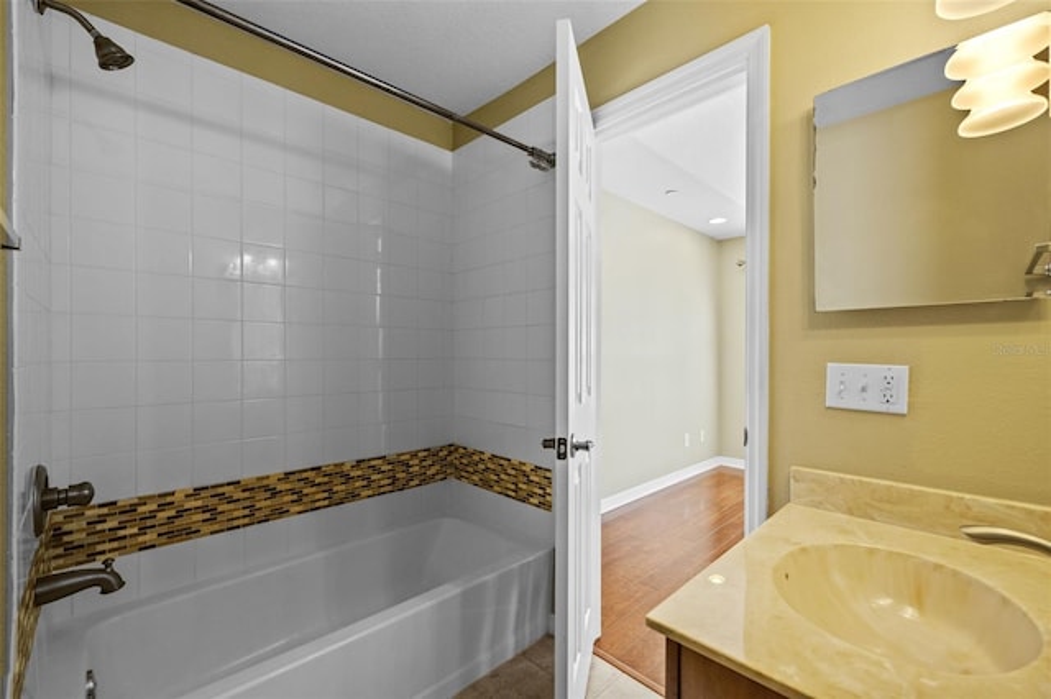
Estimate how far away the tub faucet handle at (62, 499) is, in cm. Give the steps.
Edges: (39, 464), (39, 536)
Real size ≈ 16.8 cm
Size in pixels = 536 - 464 = 72 px
Focal length ≈ 460 px
Depth = focal length · real size / size in pixels = 460 · 16.8 / 72 = 107.3 cm
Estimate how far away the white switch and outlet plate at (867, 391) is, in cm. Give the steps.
Edges: (825, 387), (909, 390)
Real size ≈ 20.6 cm
Size in pixels = √((909 - 825)² + (390 - 387)²) = 84 px
Depth = focal length · real size / size in pixels = 460 · 20.6 / 84 = 112.8 cm
